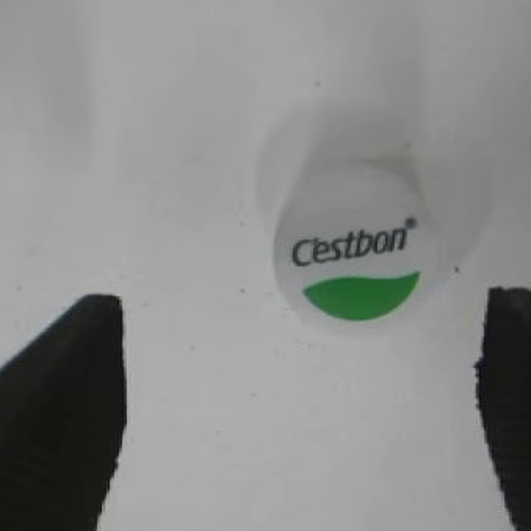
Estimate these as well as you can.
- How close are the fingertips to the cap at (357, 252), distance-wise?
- 2 centimetres
